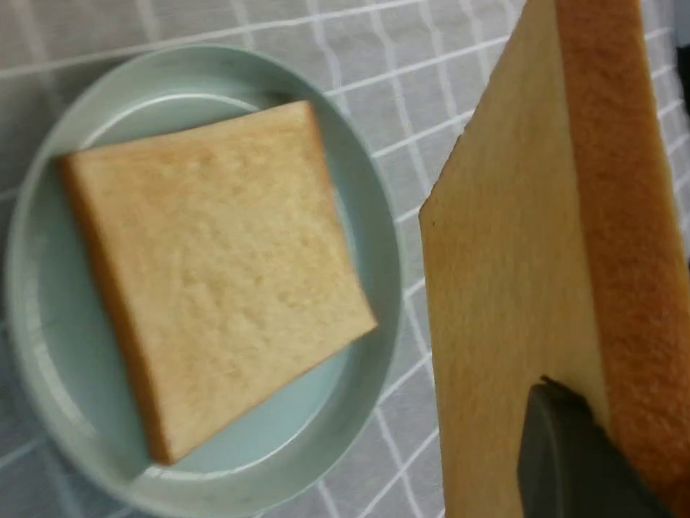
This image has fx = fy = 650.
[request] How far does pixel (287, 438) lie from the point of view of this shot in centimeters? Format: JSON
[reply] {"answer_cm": 28.5}
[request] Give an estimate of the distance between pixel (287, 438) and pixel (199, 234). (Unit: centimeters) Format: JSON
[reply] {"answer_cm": 9.9}
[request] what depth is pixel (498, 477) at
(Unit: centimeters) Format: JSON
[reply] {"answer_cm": 15.2}
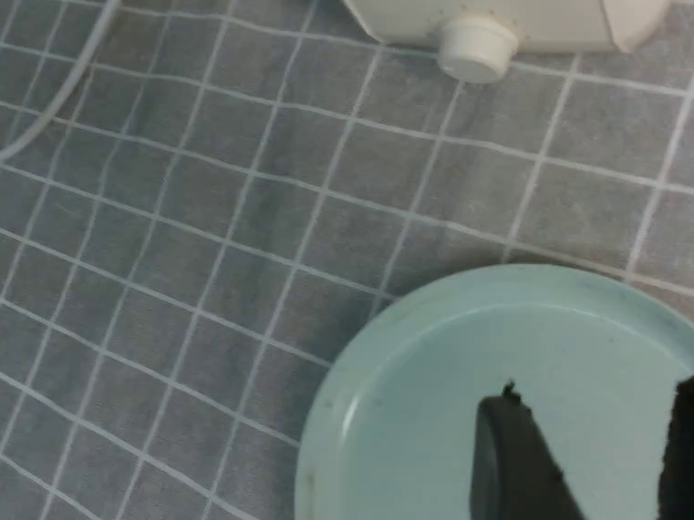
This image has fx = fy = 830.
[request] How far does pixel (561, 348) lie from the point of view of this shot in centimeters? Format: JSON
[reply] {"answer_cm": 34.0}
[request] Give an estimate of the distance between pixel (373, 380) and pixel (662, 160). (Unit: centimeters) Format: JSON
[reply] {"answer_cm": 15.0}
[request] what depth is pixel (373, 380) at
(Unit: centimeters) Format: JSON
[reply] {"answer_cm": 36.9}
